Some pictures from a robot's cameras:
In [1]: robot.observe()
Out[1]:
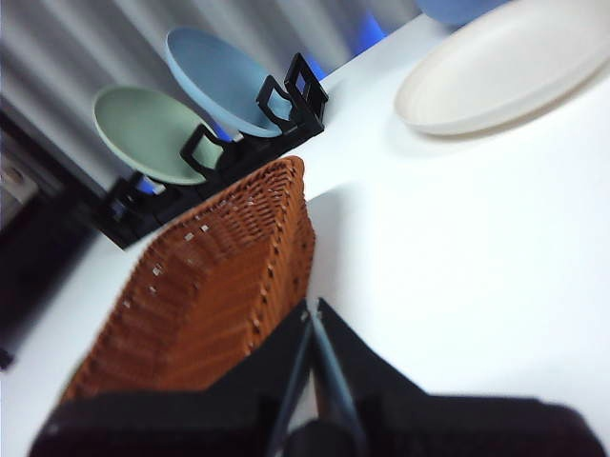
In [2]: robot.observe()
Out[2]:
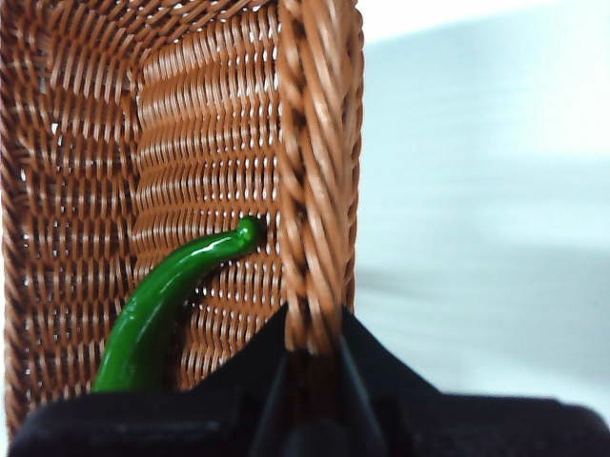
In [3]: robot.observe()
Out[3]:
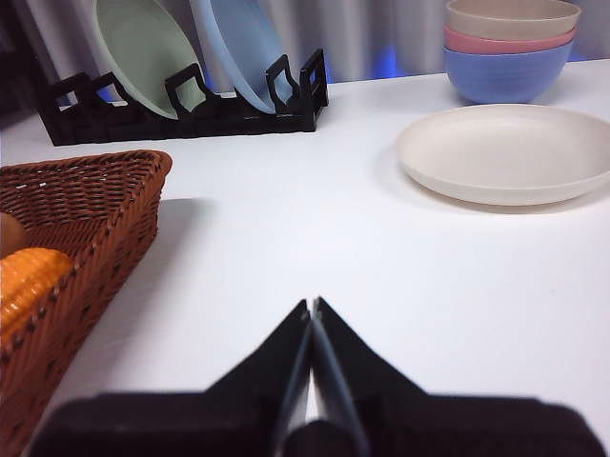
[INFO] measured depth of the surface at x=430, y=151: 17.5 in
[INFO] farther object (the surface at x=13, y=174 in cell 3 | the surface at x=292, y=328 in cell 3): the surface at x=13, y=174 in cell 3
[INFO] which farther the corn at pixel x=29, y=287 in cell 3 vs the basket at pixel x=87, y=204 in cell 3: the basket
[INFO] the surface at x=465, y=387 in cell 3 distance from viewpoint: 8.7 in
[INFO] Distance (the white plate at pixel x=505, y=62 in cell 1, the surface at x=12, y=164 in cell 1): 35.5 in
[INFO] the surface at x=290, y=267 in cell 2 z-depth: 4.0 in
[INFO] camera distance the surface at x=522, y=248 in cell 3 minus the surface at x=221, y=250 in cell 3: -1.8 in
